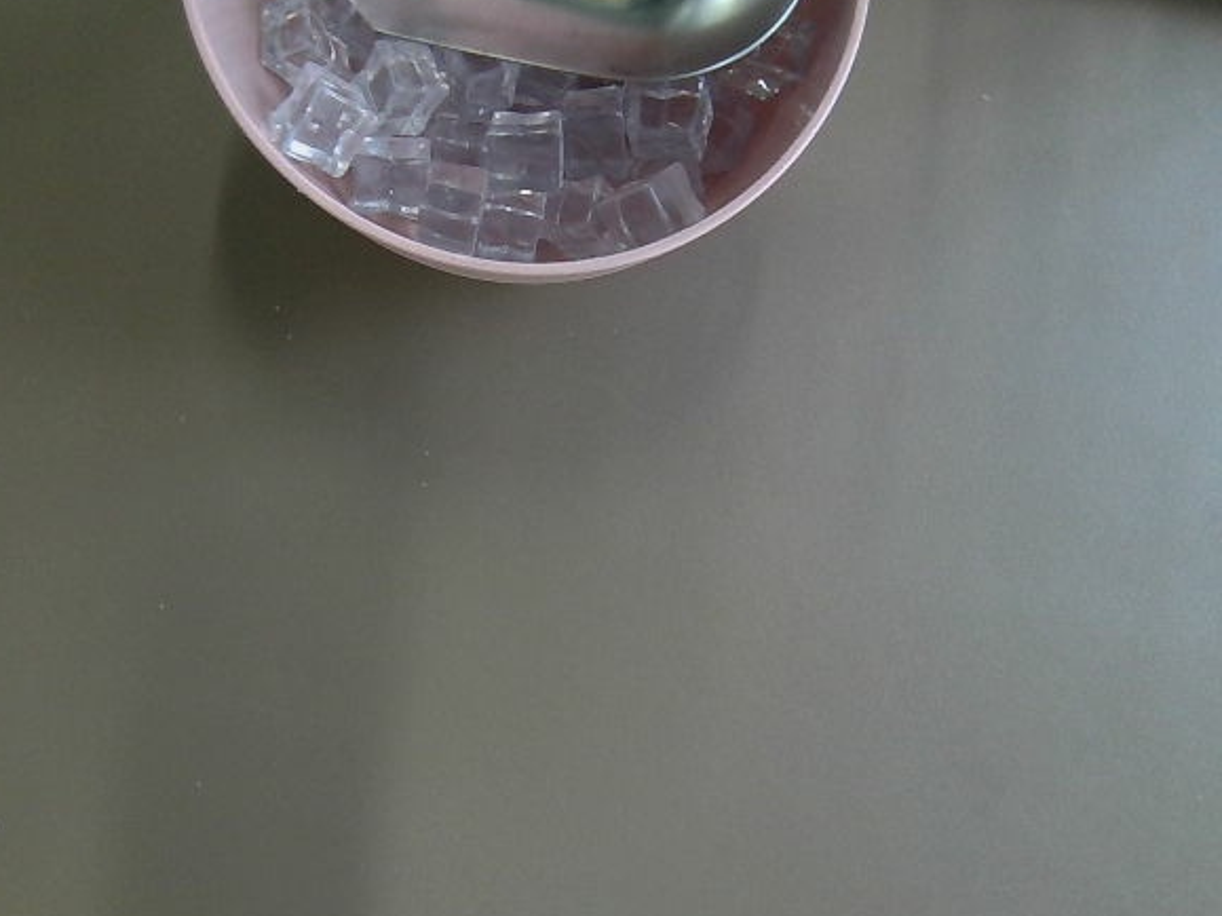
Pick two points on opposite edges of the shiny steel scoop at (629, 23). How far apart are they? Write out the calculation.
Physical span ≈ 12.6 cm
Endpoints: (372, 23), (779, 23)
Apparent span = 779 - 372 = 407 px
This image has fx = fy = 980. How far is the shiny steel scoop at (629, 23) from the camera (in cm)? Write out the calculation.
Distance from the camera = focal length · physical span / apparent span = 980 · 12.6 / 407 = 30.3 cm
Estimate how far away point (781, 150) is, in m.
0.291
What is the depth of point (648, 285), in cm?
37.3
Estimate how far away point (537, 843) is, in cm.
35.4
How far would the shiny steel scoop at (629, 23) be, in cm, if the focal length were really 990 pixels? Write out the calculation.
Distance from the camera = focal length · physical span / apparent span = 990 · 12.6 / 407 = 30.6 cm
